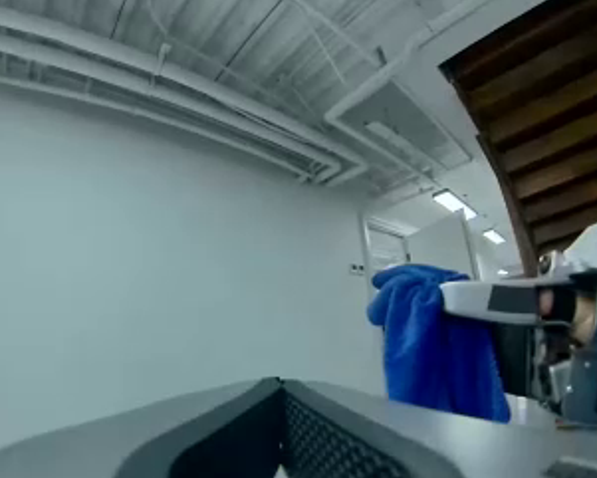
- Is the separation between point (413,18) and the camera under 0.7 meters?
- No
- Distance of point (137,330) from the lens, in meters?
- I'd estimate 1.370 meters.
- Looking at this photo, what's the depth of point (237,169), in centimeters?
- About 211.1 centimeters.
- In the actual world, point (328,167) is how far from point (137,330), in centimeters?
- About 182.8 centimeters apart.
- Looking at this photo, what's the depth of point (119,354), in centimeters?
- Looks like 127.6 centimeters.
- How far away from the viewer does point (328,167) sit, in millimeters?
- The camera is 2417 millimeters from point (328,167).
